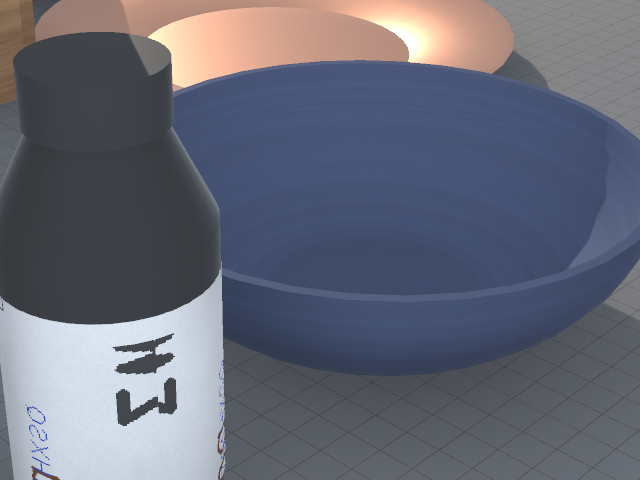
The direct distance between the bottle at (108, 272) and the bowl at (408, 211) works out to 19.5 cm.
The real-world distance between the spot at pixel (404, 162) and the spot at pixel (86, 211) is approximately 20.5 cm.
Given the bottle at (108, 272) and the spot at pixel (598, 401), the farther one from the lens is the spot at pixel (598, 401).
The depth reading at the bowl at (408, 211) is 42.7 cm.
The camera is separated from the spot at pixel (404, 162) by 43.5 cm.
